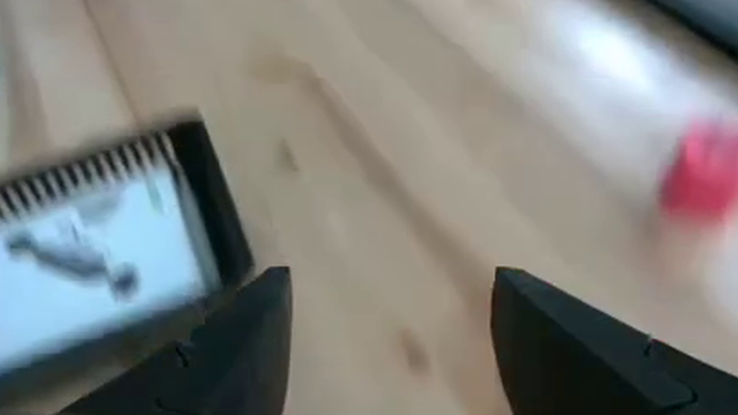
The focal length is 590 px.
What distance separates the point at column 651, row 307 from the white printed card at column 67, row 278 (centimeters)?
Approximately 27.9 centimetres.
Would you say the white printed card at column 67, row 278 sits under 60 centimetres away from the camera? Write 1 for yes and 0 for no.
1
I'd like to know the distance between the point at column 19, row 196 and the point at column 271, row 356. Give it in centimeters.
Approximately 27.2 centimetres.
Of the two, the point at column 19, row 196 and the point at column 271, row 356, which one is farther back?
The point at column 19, row 196.
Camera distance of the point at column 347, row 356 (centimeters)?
Approximately 28.2 centimetres.
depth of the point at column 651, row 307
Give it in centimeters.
Approximately 28.8 centimetres.
